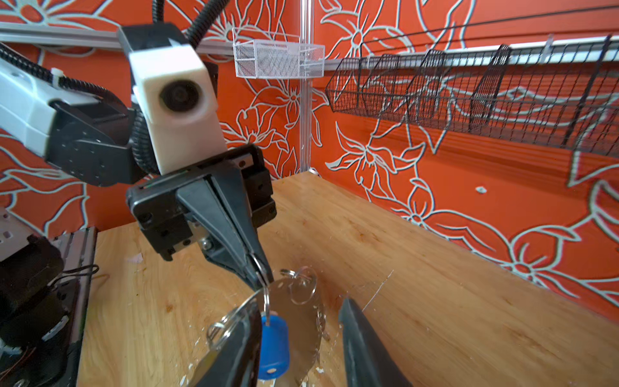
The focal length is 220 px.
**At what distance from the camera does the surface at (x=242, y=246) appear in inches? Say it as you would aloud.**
five inches

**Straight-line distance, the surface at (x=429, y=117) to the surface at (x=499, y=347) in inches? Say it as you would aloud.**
seventeen inches

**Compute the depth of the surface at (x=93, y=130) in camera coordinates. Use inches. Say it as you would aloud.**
eight inches

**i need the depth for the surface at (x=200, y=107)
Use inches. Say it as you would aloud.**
five inches

